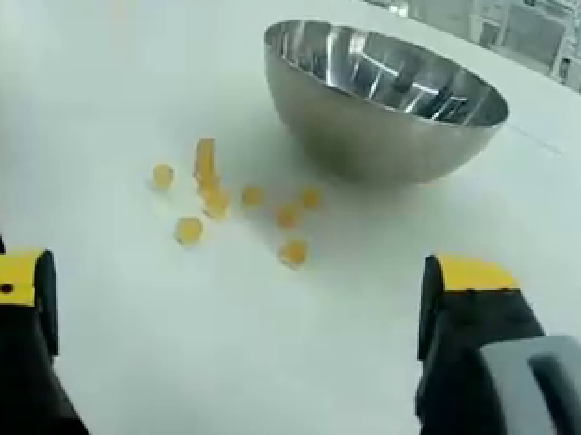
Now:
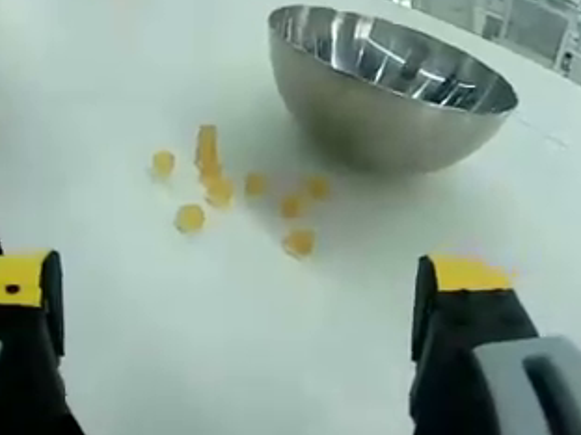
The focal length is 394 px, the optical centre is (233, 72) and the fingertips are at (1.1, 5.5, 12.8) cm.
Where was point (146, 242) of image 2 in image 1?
[145, 253]
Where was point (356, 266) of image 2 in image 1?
[349, 275]
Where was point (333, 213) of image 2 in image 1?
[326, 224]
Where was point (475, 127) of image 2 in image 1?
[466, 140]
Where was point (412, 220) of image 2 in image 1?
[403, 231]
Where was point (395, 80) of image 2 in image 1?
[388, 94]
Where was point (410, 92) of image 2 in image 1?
[403, 105]
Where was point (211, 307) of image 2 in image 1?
[208, 315]
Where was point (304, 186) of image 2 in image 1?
[298, 197]
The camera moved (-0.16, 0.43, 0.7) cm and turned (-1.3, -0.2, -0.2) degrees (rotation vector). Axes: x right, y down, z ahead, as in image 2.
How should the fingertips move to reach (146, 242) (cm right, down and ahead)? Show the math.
Match in image 1: (145, 253)
Lens distortion: too large to triangulate
Estimated depth ≈ 18.5 cm
Right of the camera ≈ -4.5 cm
Down from the camera ≈ 8.8 cm
From the fingertips = (right, down, depth) - fingertips = (-4.5, 8.8, 18.5) - (1.1, 5.5, 12.8) = (-5.6, 3.3, 5.7) cm
Would the fingertips close on that exact spot? no
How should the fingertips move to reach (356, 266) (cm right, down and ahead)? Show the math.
Match in image 1: (349, 275)
Lens distortion: too large to triangulate
Estimated depth ≈ 19.0 cm
Right of the camera ≈ 6.8 cm
Down from the camera ≈ 10.7 cm
From the fingertips = (right, down, depth) - fingertips = (6.8, 10.7, 19.0) - (1.1, 5.5, 12.8) = (5.7, 5.2, 6.2) cm
Would the fingertips close on that exact spot? no
